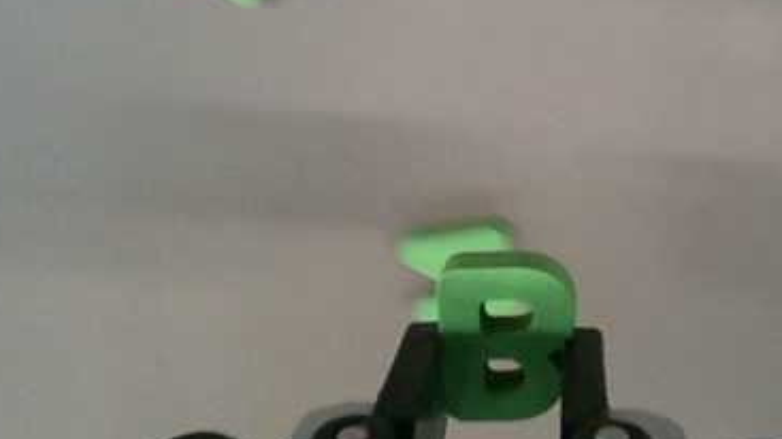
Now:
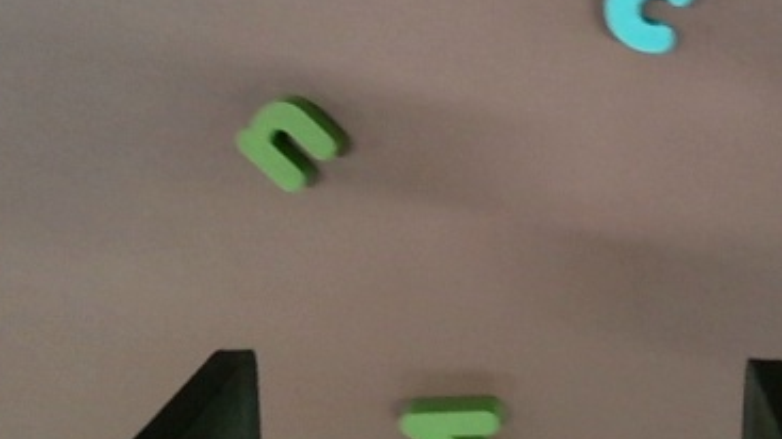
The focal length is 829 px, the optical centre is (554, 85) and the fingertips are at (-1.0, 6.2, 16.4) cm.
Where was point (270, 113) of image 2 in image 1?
out of view
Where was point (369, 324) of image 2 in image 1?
[354, 150]
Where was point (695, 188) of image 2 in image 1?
out of view
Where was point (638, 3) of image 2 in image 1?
out of view
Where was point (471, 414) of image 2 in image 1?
[474, 233]
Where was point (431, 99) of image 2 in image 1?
out of view
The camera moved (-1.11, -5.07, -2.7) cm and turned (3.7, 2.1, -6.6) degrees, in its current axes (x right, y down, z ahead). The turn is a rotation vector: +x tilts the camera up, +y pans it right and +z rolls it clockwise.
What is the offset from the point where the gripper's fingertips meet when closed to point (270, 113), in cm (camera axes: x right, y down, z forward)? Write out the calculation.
In image 1: out of view, so can't triangulate
Depth ≈ 24.4 cm
Right of the camera = (x - centre x) * depth / focal length = (270 - 554) * 24.4 / 829 = -8.4 cm
Down from the camera = (y - centre y) * depth / focal length = (113 - 85) * 24.4 / 829 = 0.8 cm
Offset = (right, down, depth) - fingertips = (-8.4, 0.8, 24.4) - (-1.0, 6.2, 16.4) = (-7.4, -5.4, 8.0) cm
Would closing now pinch that exact spot? no
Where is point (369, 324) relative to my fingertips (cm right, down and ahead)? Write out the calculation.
In image 1: (354, 150)
Lens distortion: small
Corrected for the turn = (354, 150) rotated by (-3.7, -2.1, 6.6) degrees = (311, 179)
Disparity in y = 179 - 324 = -145 px
Pixels from centre = 179 - 85 = 94 px
Depth = (focal length * move down - pixels from centre * move ahead) / disparity = (829 * (-5.07) - 94 * (-2.7)) / (-145) = (-4203.03 - (-253.8)) / (-145) = -3949.23 / (-145) = 27.2 cm
Right of the camera = (x - centre x) * depth / focal length = (369 - 554) * 27.2 / 829 = -6.1 cm
Down from the camera = (y - centre y) * depth / focal length = (324 - 85) * 27.2 / 829 = 7.8 cm
Offset = (right, down, depth) - fingertips = (-6.1, 7.8, 27.2) - (-1.0, 6.2, 16.4) = (-5.1, 1.6, 10.8) cm
Would closing now pinch that exact spot? no
